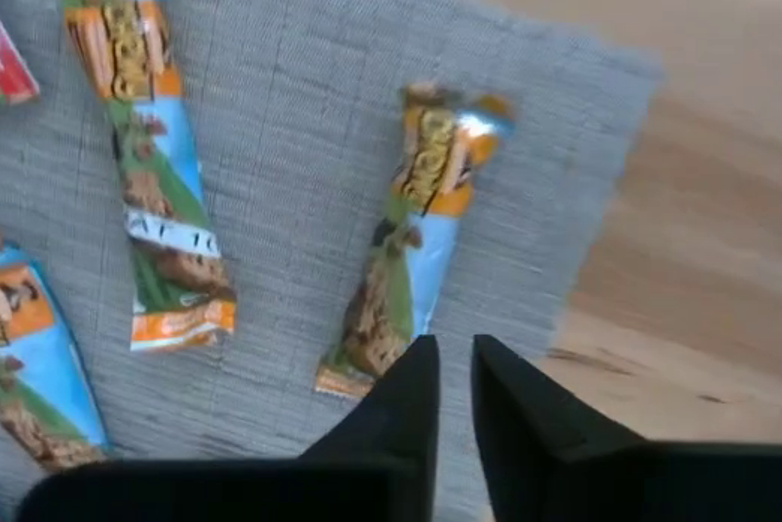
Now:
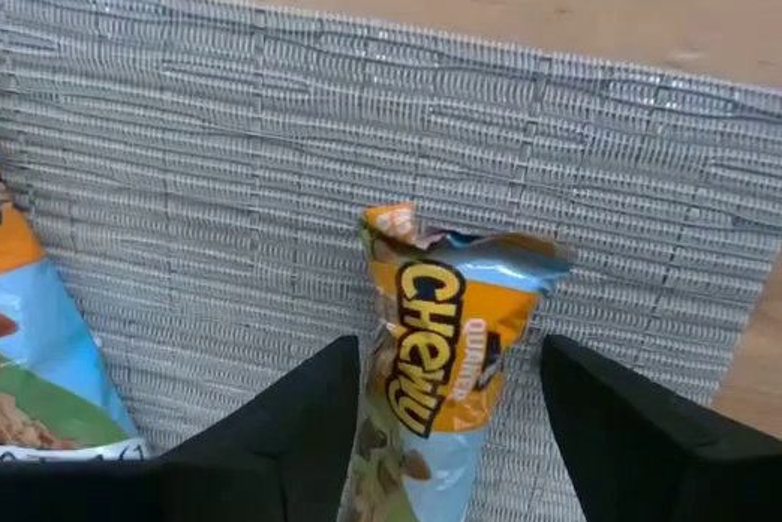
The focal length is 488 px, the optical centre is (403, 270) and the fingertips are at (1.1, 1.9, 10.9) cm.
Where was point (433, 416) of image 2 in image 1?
[429, 202]
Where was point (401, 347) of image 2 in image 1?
[416, 160]
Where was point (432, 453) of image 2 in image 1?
[426, 229]
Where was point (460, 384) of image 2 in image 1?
[447, 183]
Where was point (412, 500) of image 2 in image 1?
[409, 264]
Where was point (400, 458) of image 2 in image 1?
[405, 234]
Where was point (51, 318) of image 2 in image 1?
[182, 136]
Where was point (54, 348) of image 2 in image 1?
[181, 155]
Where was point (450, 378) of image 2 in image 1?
[442, 178]
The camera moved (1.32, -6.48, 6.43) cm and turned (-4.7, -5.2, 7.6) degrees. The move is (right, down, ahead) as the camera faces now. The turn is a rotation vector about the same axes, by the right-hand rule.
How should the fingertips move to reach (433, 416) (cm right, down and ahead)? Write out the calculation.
In image 1: (429, 202)
Lens distortion: small
Without the rotation = (429, 202) rotated by (4.7, 5.2, -7.6) degrees = (462, 154)
Disparity in y = 154 − 416 = -262 px
Pixels from centre = 154 − 270 = -116 px
Depth = (focal length × move down − pixels from centre × move ahead) ÷ disparity = (488 × (-6.48) − (-116) × 6.43) ÷ (-262) = (-3162.24 − (-745.88)) ÷ (-262) = -2416.36 ÷ (-262) = 9.2 cm
Right of the camera = (x − centre x) × depth ÷ focal length = (433 − 403) × 9.2 ÷ 488 = 0.6 cm
Down from the camera = (y − centre y) × depth ÷ focal length = (416 − 270) × 9.2 ÷ 488 = 2.8 cm
Offset = (right, down, depth) − fingertips = (0.6, 2.8, 9.2) − (1.1, 1.9, 10.9) = (-0.5, 0.9, -1.7) cm
Between the fingers? yes
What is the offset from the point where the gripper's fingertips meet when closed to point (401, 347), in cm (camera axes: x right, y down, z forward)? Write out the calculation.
In image 1: (416, 160)
Lens distortion: small
Without the rotation = (416, 160) rotated by (4.7, 5.2, -7.6) degrees = (443, 113)
Disparity in y = 113 − 347 = -234 px
Pixels from centre = 113 − 270 = -157 px
Depth = (focal length × move down − pixels from centre × move ahead) ÷ disparity = (488 × (-6.48) − (-157) × 6.43) ÷ (-234) = (-3162.24 − (-1009.51)) ÷ (-234) = -2152.73 ÷ (-234) = 9.2 cm
Right of the camera = (x − centre x) × depth ÷ focal length = (401 − 403) × 9.2 ÷ 488 = 0.0 cm
Down from the camera = (y − centre y) × depth ÷ focal length = (347 − 270) × 9.2 ÷ 488 = 1.5 cm
Offset = (right, down, depth) − fingertips = (0.0, 1.5, 9.2) − (1.1, 1.9, 10.9) = (-1.1, -0.4, -1.7) cm
Between the fingers? yes
